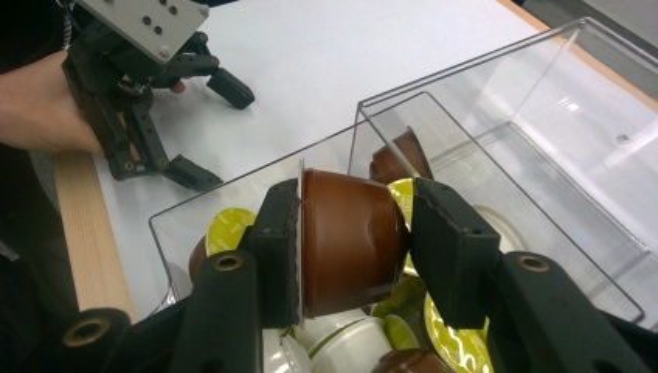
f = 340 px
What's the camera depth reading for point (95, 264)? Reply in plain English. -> Point (95, 264) appears at a camera distance of 26.3 centimeters.
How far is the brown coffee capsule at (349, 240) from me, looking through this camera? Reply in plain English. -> The estimated depth of the brown coffee capsule at (349, 240) from the camera is 8.6 centimeters.
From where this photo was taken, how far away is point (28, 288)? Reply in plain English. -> From the viewpoint of this photo, point (28, 288) is 28.5 centimeters away.
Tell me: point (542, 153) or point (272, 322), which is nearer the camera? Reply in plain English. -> When point (542, 153) and point (272, 322) are compared by distance to the camera, the closer is point (272, 322).
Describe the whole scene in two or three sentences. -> A black gripper holds a brown capsule above clear plastic containers with more brown, white and yellow-green capsules inside. The containers are on a white surface with a wooden edge. At the upper left, a person's arm is next to another black mechanical gripper.
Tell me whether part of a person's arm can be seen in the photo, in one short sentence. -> Yes, part of a person's arm is visible.
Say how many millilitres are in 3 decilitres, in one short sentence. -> There are 300 millilitres in 3 decilitres.
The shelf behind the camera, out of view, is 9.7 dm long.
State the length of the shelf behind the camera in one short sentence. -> The shelf behind the camera is 9.7 dm long.
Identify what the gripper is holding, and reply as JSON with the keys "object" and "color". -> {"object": "coffee capsule", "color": "brown"}
